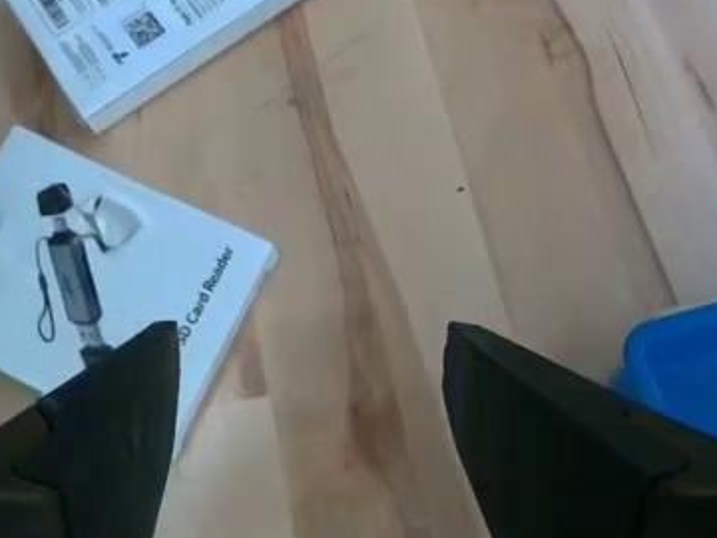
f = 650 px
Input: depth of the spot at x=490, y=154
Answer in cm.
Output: Approximately 25.3 cm
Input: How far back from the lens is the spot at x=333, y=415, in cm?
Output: Approximately 22.8 cm
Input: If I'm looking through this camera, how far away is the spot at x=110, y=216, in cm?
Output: Approximately 22.7 cm
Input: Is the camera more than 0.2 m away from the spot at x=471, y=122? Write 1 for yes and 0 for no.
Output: 1
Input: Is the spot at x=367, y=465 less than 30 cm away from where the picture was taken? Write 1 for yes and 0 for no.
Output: 1
